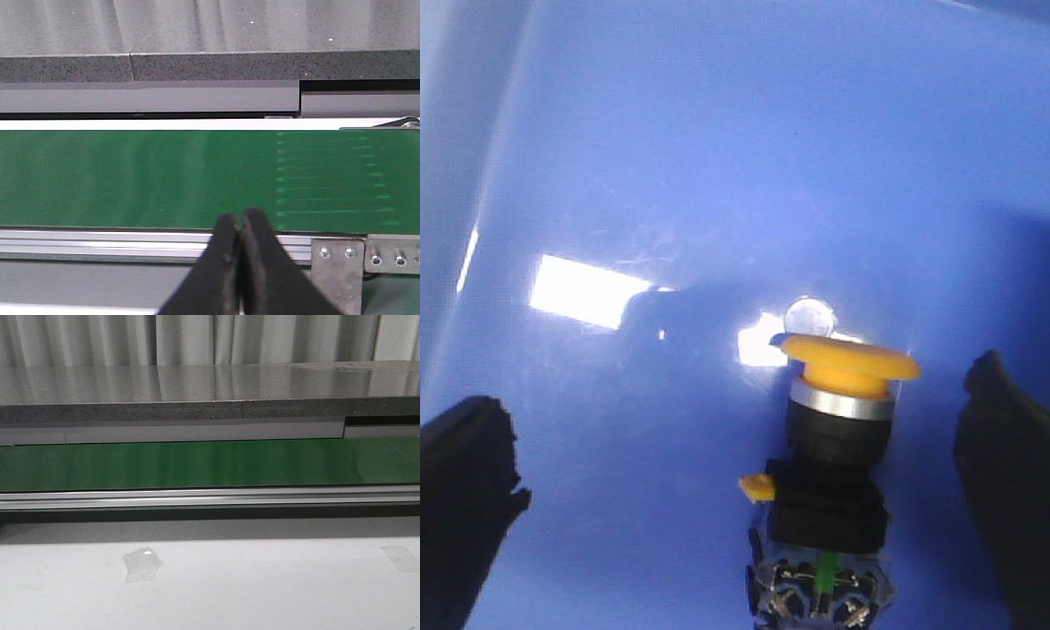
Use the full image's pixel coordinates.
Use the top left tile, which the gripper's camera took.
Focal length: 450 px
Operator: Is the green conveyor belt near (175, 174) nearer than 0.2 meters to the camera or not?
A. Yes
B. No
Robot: B.
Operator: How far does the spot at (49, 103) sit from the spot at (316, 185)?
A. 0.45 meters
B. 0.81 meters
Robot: A.
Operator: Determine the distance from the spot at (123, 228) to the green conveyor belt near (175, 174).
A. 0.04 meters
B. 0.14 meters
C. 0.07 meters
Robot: C.
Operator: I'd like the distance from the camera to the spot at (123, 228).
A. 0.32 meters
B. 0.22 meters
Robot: A.
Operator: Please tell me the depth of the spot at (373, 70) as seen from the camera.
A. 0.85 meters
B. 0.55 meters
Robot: B.
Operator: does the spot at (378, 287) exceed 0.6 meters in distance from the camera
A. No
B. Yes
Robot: A.
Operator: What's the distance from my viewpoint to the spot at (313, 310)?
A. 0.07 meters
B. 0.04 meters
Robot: A.
